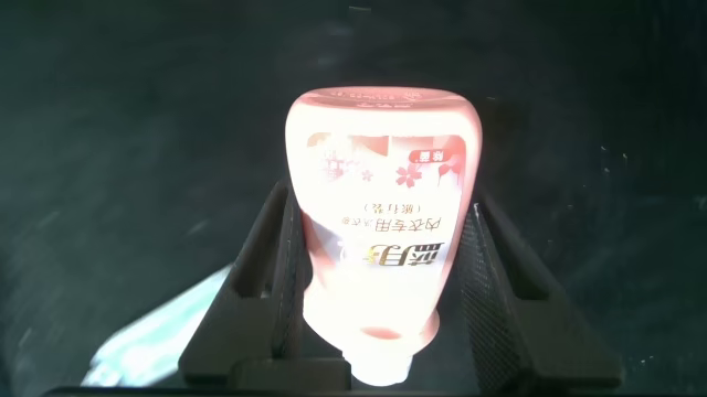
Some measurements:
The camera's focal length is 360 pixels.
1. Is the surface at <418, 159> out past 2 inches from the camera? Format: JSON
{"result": true}
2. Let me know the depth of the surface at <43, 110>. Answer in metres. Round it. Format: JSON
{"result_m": 0.17}
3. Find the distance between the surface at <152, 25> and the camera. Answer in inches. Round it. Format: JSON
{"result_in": 6}
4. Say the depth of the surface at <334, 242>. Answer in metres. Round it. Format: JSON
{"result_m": 0.12}
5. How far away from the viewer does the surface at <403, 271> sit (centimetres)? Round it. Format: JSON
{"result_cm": 12}
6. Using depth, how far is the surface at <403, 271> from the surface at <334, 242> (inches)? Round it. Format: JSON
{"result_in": 1}
